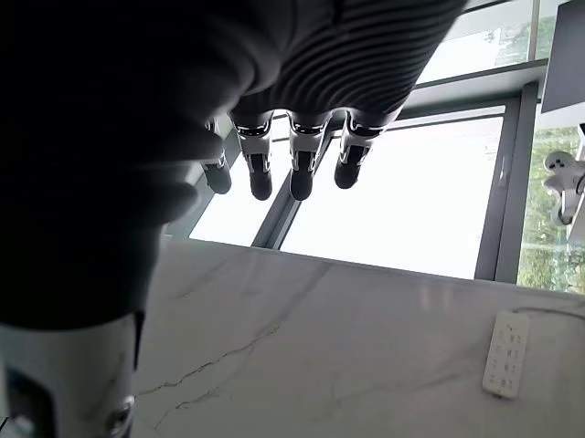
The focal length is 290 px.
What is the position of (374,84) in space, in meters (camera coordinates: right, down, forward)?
(0.022, -0.036, 0.069)

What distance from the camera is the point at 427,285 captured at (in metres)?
0.85

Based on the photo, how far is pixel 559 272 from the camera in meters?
0.84

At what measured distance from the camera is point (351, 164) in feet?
0.56

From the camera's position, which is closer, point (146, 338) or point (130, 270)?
point (130, 270)

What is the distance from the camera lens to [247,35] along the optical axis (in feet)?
0.13

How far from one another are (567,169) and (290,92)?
3.082ft

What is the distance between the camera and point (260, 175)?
0.539ft

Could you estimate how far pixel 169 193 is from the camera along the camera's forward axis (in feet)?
0.17

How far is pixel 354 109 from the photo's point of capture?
91 mm

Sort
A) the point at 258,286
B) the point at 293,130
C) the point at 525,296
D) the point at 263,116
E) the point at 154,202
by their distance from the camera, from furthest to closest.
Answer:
the point at 258,286 > the point at 525,296 > the point at 293,130 > the point at 263,116 > the point at 154,202

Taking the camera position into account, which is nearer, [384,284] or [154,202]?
[154,202]

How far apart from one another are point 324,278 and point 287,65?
973 millimetres

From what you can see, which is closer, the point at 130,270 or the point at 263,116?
the point at 130,270

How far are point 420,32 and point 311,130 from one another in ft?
0.23

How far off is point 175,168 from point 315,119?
0.06 metres

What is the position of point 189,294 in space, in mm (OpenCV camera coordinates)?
(-387, 256, 1244)

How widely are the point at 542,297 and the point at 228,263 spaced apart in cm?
101.4

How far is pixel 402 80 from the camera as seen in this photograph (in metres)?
0.07

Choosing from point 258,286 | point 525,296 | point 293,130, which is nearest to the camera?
point 293,130

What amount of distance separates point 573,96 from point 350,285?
881mm

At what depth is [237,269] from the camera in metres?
1.20

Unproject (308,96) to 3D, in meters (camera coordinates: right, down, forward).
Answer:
(0.007, -0.034, 0.072)
